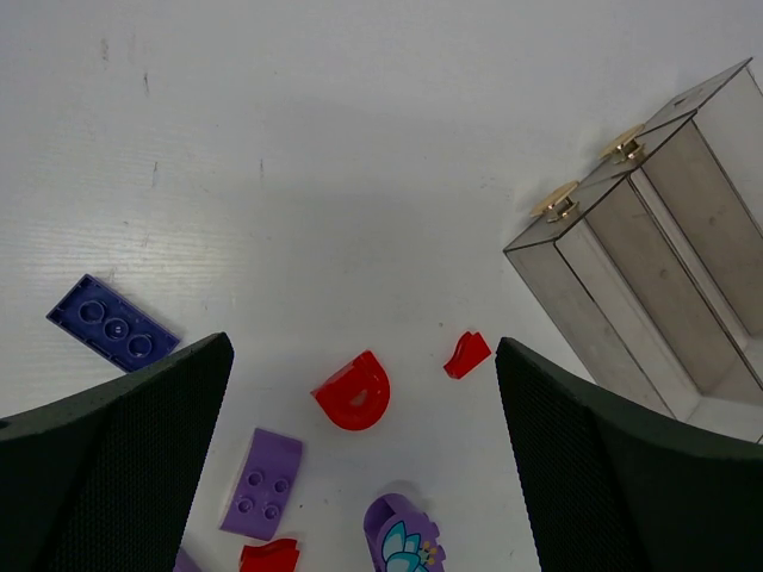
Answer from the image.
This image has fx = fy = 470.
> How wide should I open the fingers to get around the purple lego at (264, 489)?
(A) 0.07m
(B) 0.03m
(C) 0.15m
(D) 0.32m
B
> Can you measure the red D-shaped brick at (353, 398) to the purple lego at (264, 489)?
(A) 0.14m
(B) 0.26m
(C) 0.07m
C
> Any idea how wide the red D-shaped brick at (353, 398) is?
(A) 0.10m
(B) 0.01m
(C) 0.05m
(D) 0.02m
C
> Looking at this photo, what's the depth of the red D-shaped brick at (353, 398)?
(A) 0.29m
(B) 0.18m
A
